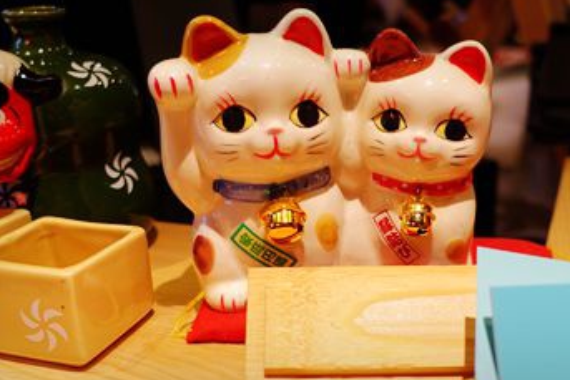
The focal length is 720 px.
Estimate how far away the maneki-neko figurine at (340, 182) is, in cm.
27.1
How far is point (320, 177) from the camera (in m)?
0.237
